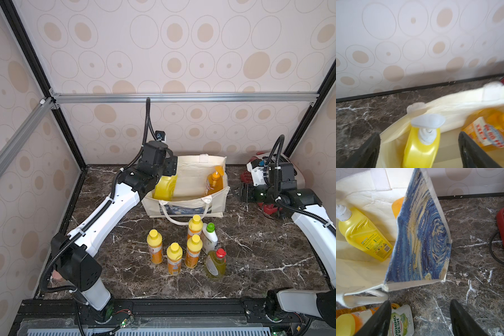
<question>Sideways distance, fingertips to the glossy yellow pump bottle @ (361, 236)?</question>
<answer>0.181 m left.</answer>
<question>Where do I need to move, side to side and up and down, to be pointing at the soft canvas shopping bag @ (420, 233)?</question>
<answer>0.001 m left; 0.049 m up.</answer>
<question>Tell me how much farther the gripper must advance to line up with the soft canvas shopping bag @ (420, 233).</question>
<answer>~0.069 m.</answer>
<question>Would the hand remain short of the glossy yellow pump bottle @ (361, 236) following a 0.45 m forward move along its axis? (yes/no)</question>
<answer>No.</answer>
